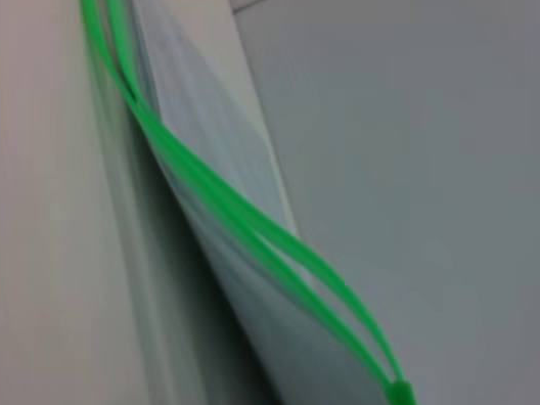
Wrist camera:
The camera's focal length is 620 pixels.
In camera coordinates, pixel <320, 139> has a depth of 19.1 inches.
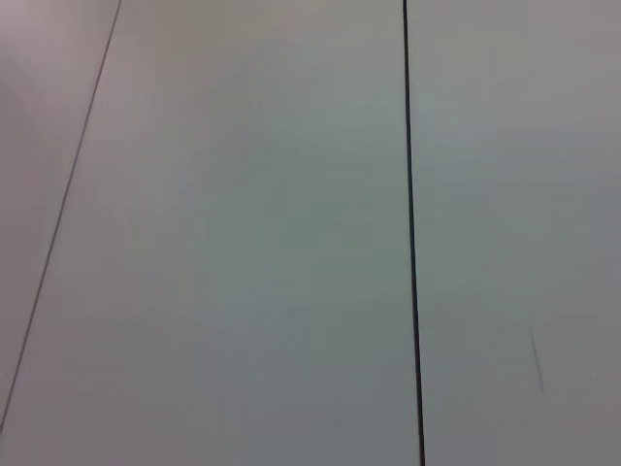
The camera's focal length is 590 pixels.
In camera coordinates, the wall at pixel <244, 244> has a depth of 21.6 inches.
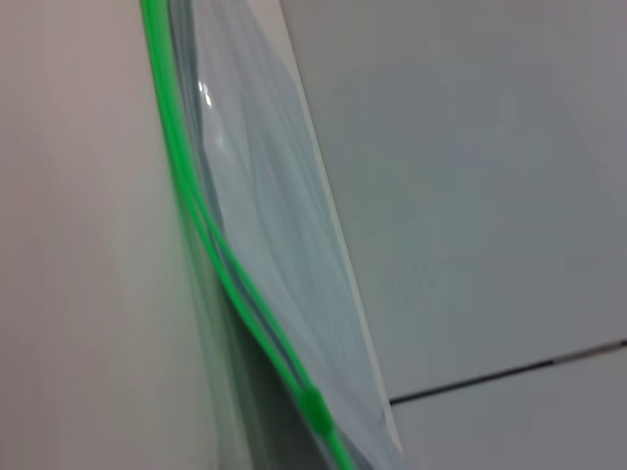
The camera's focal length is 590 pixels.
In camera coordinates, pixel <425, 26> has a depth of 18.6 inches.
